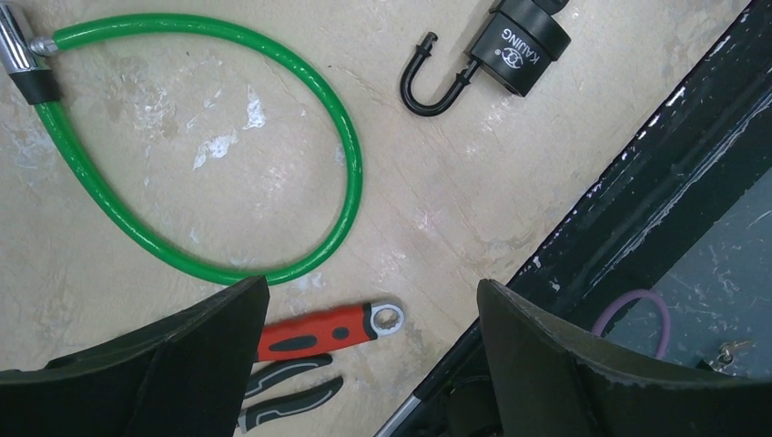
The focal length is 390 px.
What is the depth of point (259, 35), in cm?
25.8
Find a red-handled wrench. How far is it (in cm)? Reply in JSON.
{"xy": [319, 332], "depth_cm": 32.3}
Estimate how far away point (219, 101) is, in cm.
27.6
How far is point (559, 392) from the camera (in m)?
0.078
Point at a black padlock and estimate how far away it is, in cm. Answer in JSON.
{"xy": [521, 41], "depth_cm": 25.6}
